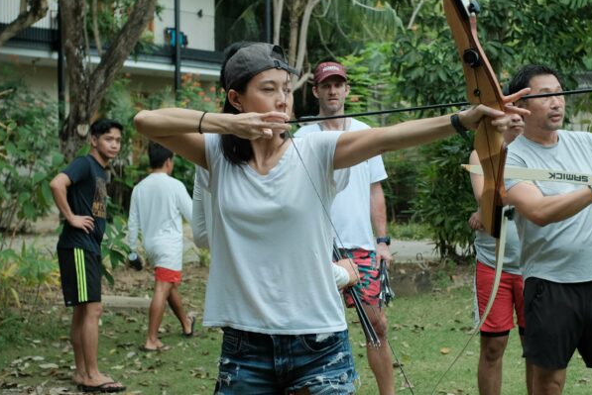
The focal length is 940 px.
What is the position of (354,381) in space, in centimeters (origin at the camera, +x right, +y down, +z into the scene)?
(17, 53, 270)

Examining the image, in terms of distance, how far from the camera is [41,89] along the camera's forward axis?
19716 millimetres

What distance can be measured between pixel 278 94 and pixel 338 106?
7.24 feet

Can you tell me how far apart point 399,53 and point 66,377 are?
503cm

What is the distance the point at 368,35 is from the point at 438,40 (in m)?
14.7

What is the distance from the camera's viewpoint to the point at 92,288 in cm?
610

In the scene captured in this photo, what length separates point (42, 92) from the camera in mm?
17285

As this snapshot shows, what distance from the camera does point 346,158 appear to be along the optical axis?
2663mm

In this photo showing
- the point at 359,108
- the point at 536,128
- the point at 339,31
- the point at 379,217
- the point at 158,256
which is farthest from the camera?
the point at 339,31

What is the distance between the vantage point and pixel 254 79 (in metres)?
2.70

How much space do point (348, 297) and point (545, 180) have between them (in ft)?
3.44

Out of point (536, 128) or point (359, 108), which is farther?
point (359, 108)

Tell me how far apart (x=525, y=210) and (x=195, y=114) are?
54.5 inches

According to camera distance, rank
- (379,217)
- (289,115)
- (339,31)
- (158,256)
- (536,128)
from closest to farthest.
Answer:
(289,115)
(536,128)
(379,217)
(158,256)
(339,31)

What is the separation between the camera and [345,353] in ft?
8.76

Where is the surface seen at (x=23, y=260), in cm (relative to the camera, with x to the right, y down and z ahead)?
(-222, 52, 780)

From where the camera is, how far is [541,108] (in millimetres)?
3685

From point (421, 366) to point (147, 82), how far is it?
1755cm

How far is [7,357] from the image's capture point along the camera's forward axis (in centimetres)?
718

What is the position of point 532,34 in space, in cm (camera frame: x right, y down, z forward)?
(243, -169, 955)

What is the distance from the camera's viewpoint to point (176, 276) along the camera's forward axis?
7393 mm

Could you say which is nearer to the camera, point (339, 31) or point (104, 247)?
point (104, 247)

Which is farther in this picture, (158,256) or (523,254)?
(158,256)
